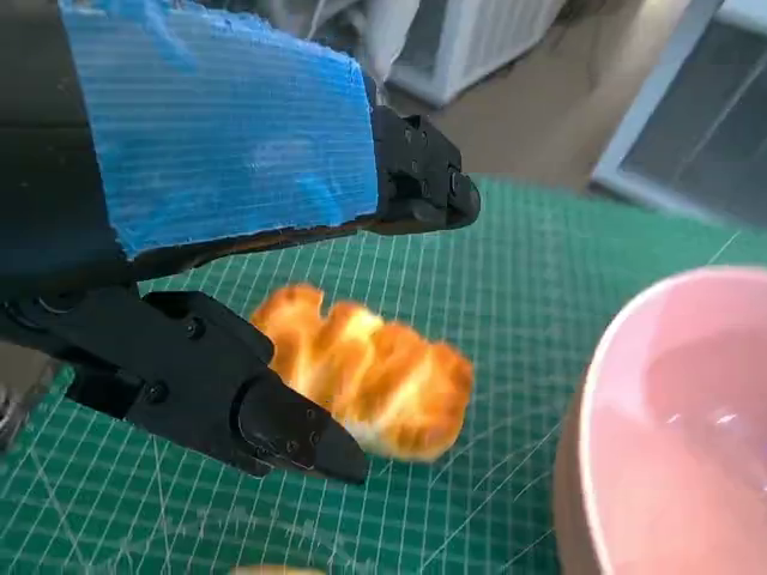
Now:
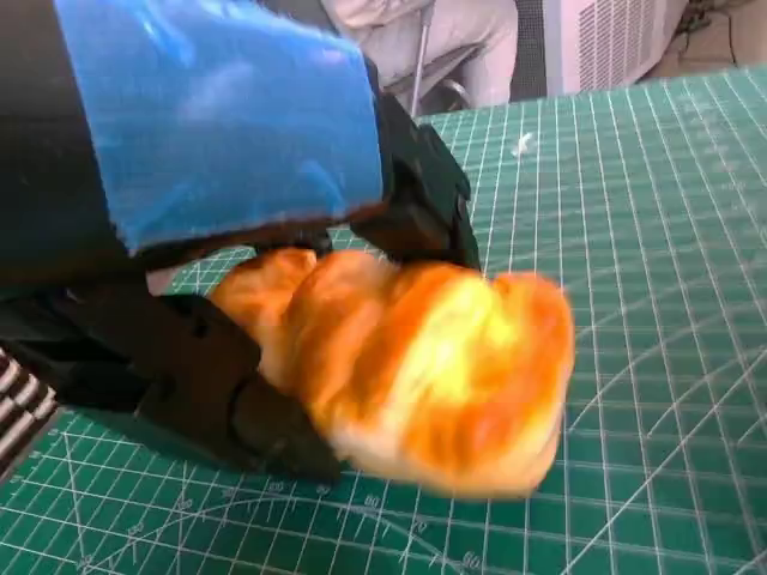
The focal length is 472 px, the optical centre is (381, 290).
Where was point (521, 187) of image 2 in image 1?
[423, 270]
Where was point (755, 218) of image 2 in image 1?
[558, 342]
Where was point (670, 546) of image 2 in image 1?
[472, 557]
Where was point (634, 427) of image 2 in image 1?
[466, 485]
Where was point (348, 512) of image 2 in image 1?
[292, 533]
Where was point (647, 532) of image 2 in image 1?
[462, 549]
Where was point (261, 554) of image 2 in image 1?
[233, 561]
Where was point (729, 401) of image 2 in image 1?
[515, 474]
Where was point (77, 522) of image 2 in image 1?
[68, 533]
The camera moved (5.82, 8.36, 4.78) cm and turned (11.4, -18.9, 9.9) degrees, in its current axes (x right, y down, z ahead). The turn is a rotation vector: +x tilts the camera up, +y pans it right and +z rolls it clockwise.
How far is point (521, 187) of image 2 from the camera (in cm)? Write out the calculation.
Same point in image 1: (423, 270)
Lens distortion: small
With the camera's turn undone = (423, 270) rotated by (-11.4, 18.9, -9.9) degrees = (596, 345)
Shift in y = 345 - 187 = 158 px
Pixels from centre = 345 - 290 = 55 px
Depth = (focal length * move down - pixels from centre * move ahead) / shift = (472 * 8.36 - 55 * 4.78) / 158 = (3945.92 - 262.9) / 158 = 3683.02 / 158 = 23.3 cm
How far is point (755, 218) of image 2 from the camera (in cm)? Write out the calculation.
Same point in image 1: (558, 342)
Lens distortion: small
With the camera's turn undone = (558, 342) rotated by (-11.4, 18.9, -9.9) degrees = (801, 408)
Shift in y = 408 - 218 = 190 px
Pixels from centre = 408 - 290 = 118 px
Depth = (focal length * move down - pixels from centre * move ahead) / shift = (472 * 8.36 - 118 * 4.78) / 190 = (3945.92 - 564.04) / 190 = 3381.88 / 190 = 17.8 cm
